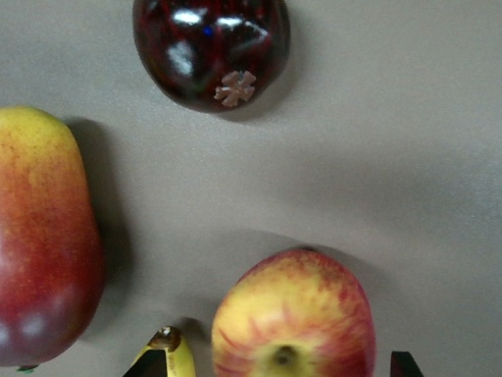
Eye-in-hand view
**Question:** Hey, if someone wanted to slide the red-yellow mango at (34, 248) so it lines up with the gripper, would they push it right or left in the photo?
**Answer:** right

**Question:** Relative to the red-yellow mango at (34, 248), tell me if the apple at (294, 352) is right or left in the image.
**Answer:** right

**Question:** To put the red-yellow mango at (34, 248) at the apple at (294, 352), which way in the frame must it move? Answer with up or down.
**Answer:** down

